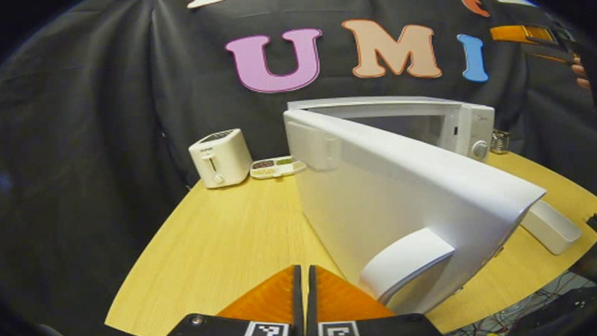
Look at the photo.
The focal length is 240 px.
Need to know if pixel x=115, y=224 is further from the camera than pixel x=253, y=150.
no
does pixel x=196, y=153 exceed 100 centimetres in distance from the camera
no
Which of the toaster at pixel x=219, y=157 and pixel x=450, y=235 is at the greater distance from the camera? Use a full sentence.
In terms of distance to the camera, between the toaster at pixel x=219, y=157 and pixel x=450, y=235 the larger belongs to the toaster at pixel x=219, y=157.
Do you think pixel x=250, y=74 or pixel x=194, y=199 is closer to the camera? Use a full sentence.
The nearer to the camera, of pixel x=250, y=74 and pixel x=194, y=199, is pixel x=194, y=199.
